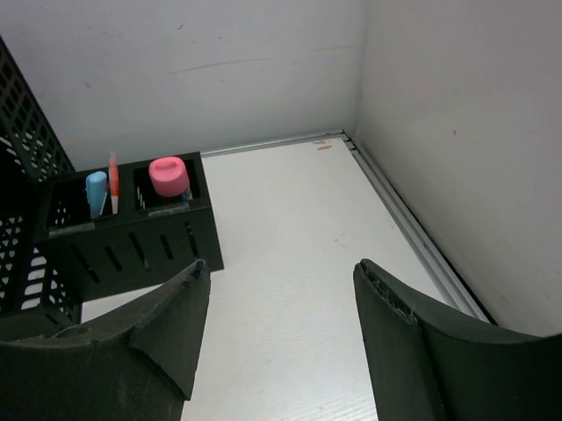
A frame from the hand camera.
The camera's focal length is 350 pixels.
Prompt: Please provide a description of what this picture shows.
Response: Two dark gripper fingers extend over a white surface bordered by pale walls, with a black compartmented container holding a pink object, a blue object and a slim orange-and-white object on the left.

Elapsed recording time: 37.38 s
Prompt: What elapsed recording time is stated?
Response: 37.38 s

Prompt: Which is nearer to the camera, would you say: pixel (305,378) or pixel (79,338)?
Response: From the camera's viewpoint, the closer of pixel (305,378) and pixel (79,338) is pixel (79,338).

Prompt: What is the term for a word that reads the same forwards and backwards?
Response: A palindrome

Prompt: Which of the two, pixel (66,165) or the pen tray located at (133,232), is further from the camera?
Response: Depth comparison of pixel (66,165) and the pen tray located at (133,232): the farther is pixel (66,165).

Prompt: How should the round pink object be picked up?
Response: Grasp it gently from above by its sides, taking care not to bump the neighbouring items.

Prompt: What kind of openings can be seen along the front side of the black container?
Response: Narrow slanted slots

